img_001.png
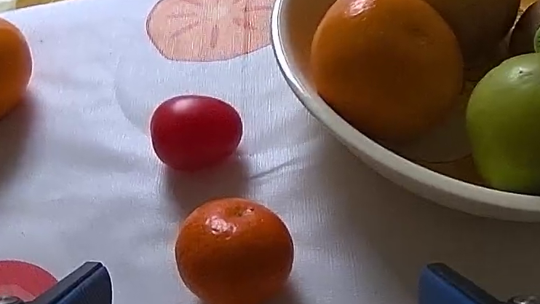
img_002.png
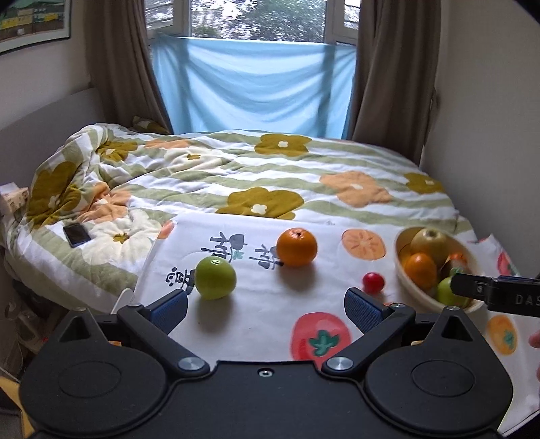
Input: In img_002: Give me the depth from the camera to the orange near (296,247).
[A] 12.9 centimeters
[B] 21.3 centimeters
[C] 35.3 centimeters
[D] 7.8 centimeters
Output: [C] 35.3 centimeters
